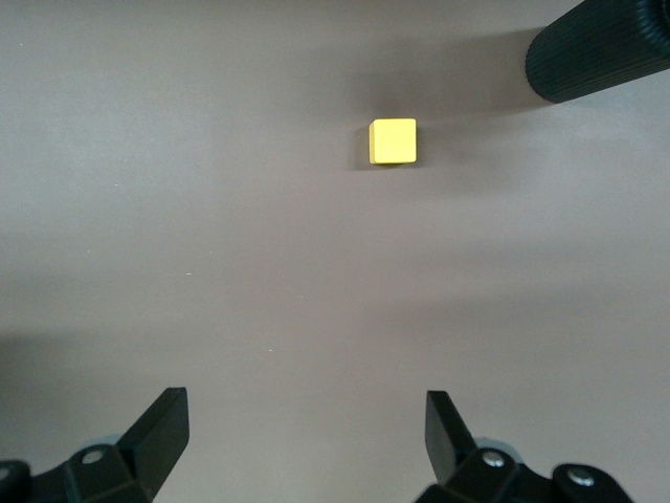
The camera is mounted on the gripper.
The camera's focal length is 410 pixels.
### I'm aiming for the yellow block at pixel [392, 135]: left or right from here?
Right

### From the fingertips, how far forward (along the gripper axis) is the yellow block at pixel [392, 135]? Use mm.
~325 mm

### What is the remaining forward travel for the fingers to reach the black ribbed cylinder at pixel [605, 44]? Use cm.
~23.4 cm

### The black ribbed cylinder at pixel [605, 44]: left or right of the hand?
Right

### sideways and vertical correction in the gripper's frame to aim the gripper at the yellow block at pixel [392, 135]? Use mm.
Right: 77 mm; up: 159 mm

